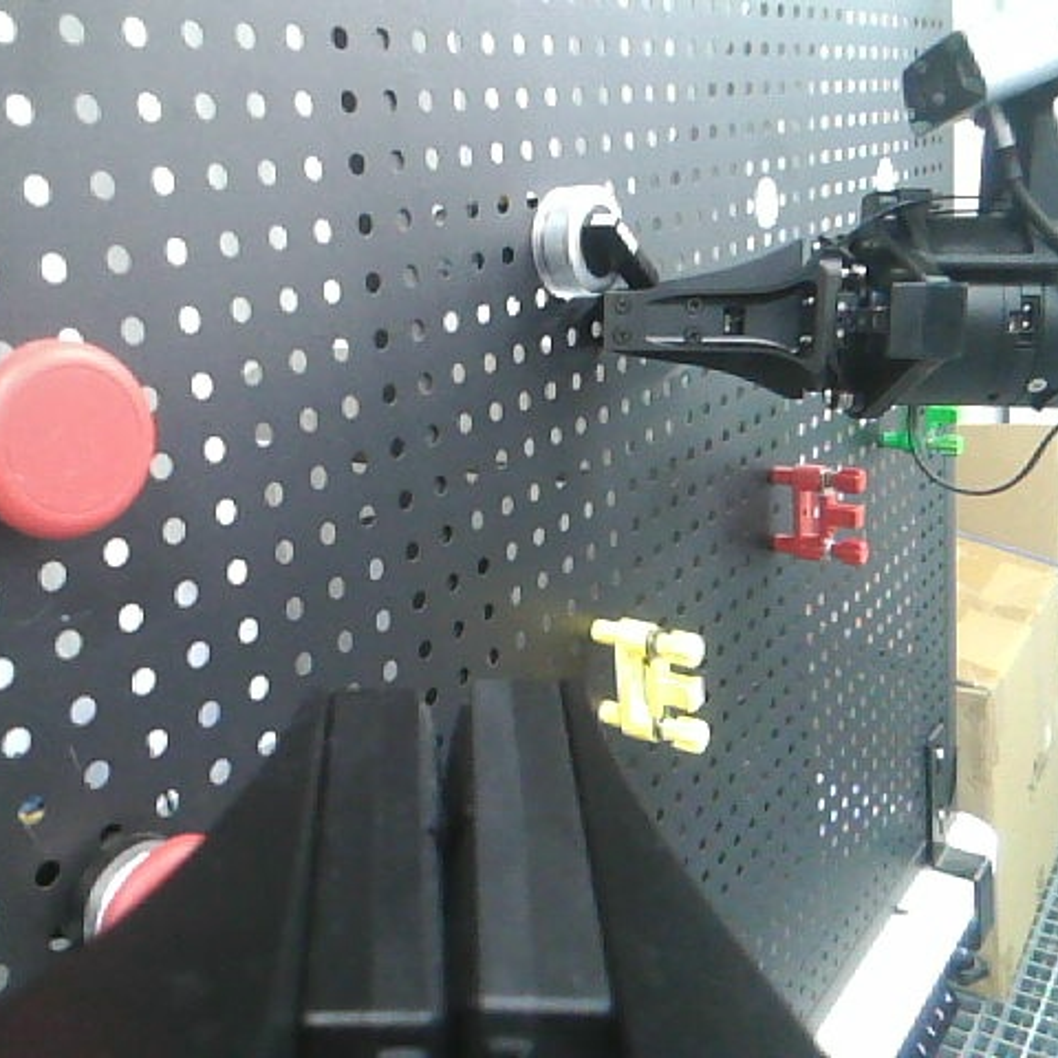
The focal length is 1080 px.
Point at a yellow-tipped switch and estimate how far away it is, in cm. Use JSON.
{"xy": [655, 699], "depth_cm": 37.9}
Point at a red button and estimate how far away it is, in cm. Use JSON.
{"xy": [58, 419], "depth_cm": 20.9}
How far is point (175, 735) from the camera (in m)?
0.26
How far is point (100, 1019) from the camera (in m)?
0.06
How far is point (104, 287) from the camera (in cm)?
23.6
